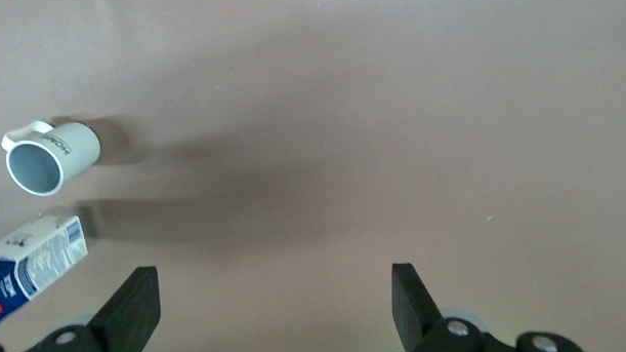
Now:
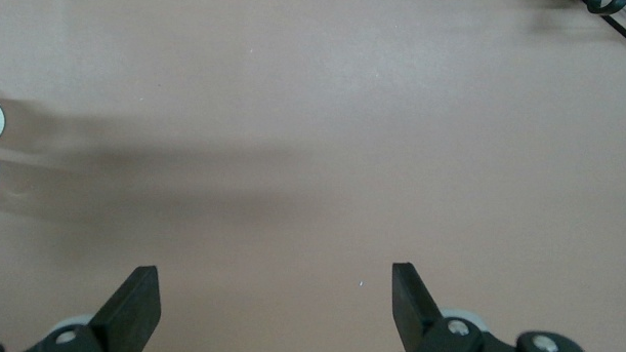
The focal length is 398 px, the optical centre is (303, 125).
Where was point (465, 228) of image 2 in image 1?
[604, 140]
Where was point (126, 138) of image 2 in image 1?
[215, 128]
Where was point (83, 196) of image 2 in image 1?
[192, 192]
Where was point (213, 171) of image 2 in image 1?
[311, 142]
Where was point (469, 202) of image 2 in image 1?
[607, 112]
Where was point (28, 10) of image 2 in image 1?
[79, 26]
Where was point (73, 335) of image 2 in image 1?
on the gripper
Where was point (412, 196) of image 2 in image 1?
[535, 120]
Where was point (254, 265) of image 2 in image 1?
[374, 221]
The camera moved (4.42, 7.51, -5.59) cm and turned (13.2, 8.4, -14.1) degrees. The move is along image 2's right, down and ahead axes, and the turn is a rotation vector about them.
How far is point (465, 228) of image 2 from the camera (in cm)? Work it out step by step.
Match in image 1: (604, 140)
Lens distortion: small
Corrected for the turn = (604, 140) rotated by (-13.2, -8.4, 14.1) degrees = (512, 292)
Parallax in y = 292 − 228 = 64 px
Pixels from centre = 292 − 125 = 167 px
Depth = (focal length × move down − pixels from centre × move ahead) / parallax = (398 × 7.51 − 167 × (-5.59)) / 64 = (2988.98 − (-933.53)) / 64 = 3922.51 / 64 = 61.3 cm
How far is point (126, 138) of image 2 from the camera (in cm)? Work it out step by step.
Match in image 1: (215, 128)
Lens distortion: small
Corrected for the turn = (215, 128) rotated by (-13.2, -8.4, 14.1) degrees = (139, 192)
Parallax in y = 192 − 138 = 54 px
Pixels from centre = 192 − 125 = 67 px
Depth = (focal length × move down − pixels from centre × move ahead) / parallax = (398 × 7.51 − 67 × (-5.59)) / 54 = (2988.98 − (-374.53)) / 54 = 3363.51 / 54 = 62.3 cm
